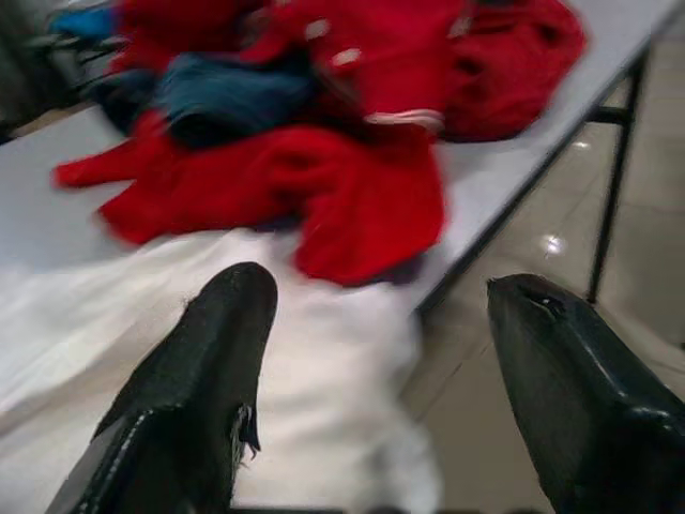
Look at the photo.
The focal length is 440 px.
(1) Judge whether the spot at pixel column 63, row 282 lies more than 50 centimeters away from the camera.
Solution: nope
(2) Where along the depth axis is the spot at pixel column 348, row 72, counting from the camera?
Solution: 28.2 centimeters or so.
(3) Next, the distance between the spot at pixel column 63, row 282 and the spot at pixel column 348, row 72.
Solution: 23.3 centimeters or so.
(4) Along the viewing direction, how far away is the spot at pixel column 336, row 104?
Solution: The spot at pixel column 336, row 104 sits about 30.6 centimeters away.
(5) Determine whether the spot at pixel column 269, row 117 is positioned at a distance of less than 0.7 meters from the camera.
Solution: yep
